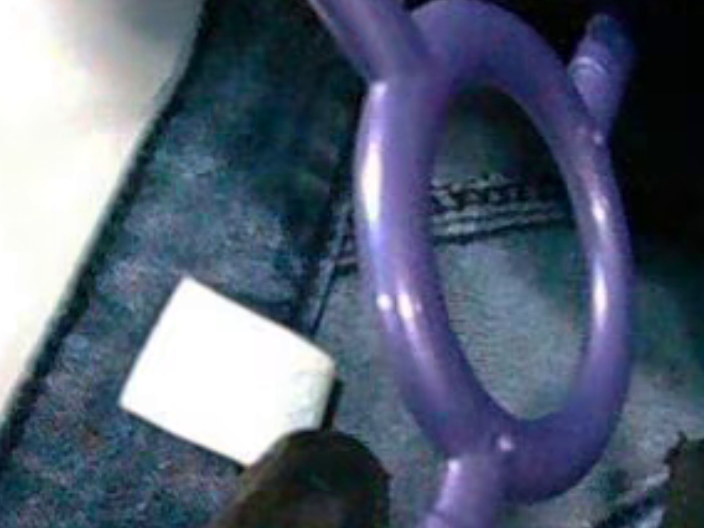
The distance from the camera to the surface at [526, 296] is 5.3 in.
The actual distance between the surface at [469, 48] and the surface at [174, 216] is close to 1.8 in.
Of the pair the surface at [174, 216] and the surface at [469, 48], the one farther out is the surface at [174, 216].
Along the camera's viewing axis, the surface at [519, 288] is 5.3 in out.
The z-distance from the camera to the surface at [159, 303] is 5.1 in.
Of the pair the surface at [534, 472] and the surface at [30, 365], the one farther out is the surface at [30, 365].
